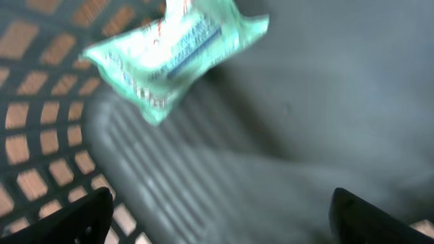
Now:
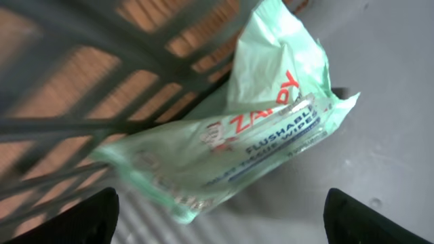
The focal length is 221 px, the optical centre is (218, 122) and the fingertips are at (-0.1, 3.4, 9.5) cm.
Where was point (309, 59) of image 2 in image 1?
out of view
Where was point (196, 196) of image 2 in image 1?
[149, 89]
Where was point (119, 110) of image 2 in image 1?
[92, 20]
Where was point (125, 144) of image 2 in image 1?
[100, 48]
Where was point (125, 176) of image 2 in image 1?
[105, 75]
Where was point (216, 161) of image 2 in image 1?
[151, 57]
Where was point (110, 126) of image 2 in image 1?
[89, 33]
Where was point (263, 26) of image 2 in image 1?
out of view
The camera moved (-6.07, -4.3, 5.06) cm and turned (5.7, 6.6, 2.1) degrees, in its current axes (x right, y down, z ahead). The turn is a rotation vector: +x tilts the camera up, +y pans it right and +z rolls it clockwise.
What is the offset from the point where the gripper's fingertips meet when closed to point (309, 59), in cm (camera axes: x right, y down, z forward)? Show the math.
Match in image 1: out of view, so can't triangulate
Depth by eye ≈ 9.0 cm
Right of the camera = (x − centre x) × depth ÷ focal length = (309 − 218) × 9.0 ÷ 221 = 3.7 cm
Down from the camera = (y − centre y) × depth ÷ focal length = (59 − 122) × 9.0 ÷ 221 = -2.6 cm
Offset = (right, down, depth) − fingertips = (3.7, -2.6, 9.0) − (-0.1, 3.4, 9.5) = (3.8, -6.0, -0.5) cm
If I closed now, would that point be between the fingertips? no
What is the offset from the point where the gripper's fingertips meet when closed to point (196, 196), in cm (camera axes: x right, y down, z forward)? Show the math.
Match in image 1: (149, 89)
Lens distortion: small
Without the rotation = (149, 89) rotated by (-5.7, -6.6, -2.1) degrees = (120, 113)
Shift in y = 113 − 196 = -83 px
Pixels from centre = 113 − 122 = -9 px
Depth = (focal length × move down − pixels from centre × move ahead) ÷ shift = (221 × (-4.3) − (-9) × 5.06) ÷ (-83) = (-950.3 − (-45.54)) ÷ (-83) = -904.76 ÷ (-83) = 10.9 cm
Right of the camera = (x − centre x) × depth ÷ focal length = (196 − 218) × 10.9 ÷ 221 = -1.1 cm
Down from the camera = (y − centre y) × depth ÷ focal length = (196 − 122) × 10.9 ÷ 221 = 3.6 cm
Offset = (right, down, depth) − fingertips = (-1.1, 3.6, 10.9) − (-0.1, 3.4, 9.5) = (-1.0, 0.2, 1.4) cm
If I closed now, would that point be between the fingertips? maybe
